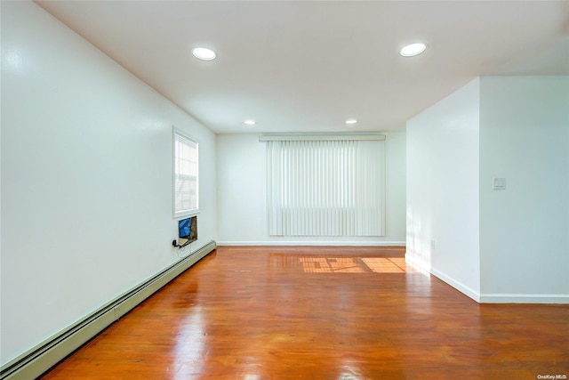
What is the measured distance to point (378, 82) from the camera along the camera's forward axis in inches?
103

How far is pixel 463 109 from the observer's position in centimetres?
274

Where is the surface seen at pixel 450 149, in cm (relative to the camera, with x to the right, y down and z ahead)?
(204, -50, 296)

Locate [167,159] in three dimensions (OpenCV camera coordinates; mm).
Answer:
(-1516, -392, 3123)

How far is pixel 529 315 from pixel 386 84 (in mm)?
2651

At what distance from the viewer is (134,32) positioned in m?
1.78

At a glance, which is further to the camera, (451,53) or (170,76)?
(170,76)

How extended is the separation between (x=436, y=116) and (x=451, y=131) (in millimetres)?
434

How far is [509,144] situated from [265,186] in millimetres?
3840

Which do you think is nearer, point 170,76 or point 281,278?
point 170,76

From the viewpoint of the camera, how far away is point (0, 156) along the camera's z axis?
4.28ft

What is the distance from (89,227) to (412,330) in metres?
2.75

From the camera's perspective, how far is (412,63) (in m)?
2.21

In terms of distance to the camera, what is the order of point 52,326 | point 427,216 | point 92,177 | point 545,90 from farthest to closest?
point 427,216 → point 545,90 → point 92,177 → point 52,326

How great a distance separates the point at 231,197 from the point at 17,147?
3861 millimetres

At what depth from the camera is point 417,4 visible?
150 centimetres

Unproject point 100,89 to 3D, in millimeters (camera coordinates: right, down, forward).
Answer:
(-1544, -845, 2025)

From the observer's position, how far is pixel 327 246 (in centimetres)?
505

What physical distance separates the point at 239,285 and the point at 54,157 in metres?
2.23

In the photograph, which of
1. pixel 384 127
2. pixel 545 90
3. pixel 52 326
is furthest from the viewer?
pixel 384 127

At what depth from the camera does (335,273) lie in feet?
11.2

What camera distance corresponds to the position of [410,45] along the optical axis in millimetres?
1933

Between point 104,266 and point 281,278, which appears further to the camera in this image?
point 281,278
